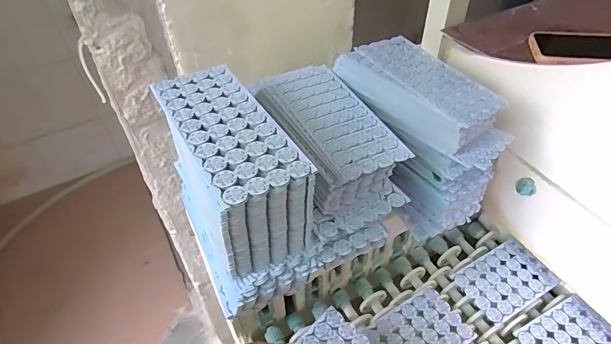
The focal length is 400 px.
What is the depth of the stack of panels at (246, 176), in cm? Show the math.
Endpoints: (209, 68), (286, 292)
Real size: about 24.4 cm
Size in pixels = sqrt((286 - 209)^2 + (292 - 68)^2) = 237 px
Distance from the camera = focal length * real size / size in pixels = 400 * 24.4 / 237 = 41.2 cm
